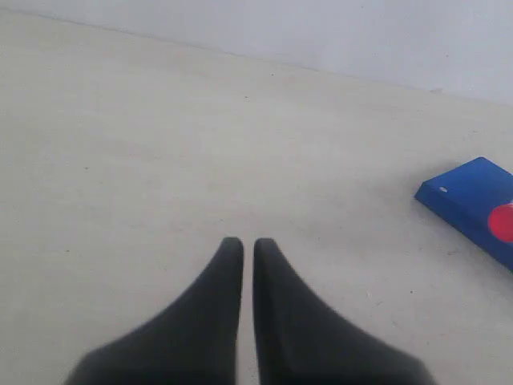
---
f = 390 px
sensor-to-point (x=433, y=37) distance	0.610 m
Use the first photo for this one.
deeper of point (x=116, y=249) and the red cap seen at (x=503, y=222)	the red cap seen at (x=503, y=222)
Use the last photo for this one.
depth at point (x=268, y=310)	0.078 m
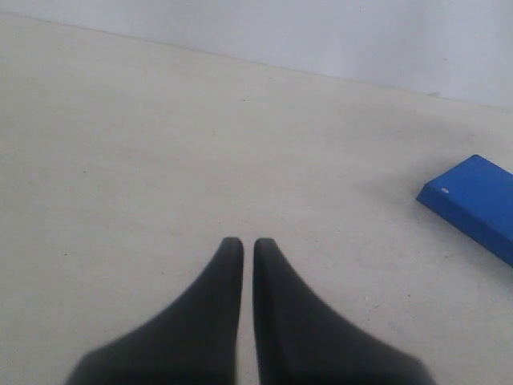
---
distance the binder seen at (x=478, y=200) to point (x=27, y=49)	0.576 m
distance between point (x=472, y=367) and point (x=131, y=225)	0.275 m
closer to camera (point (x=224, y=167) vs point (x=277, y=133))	point (x=224, y=167)
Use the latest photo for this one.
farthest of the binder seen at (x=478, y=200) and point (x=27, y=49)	point (x=27, y=49)
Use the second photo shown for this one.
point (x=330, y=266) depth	0.329 m
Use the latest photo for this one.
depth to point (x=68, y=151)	0.384 m
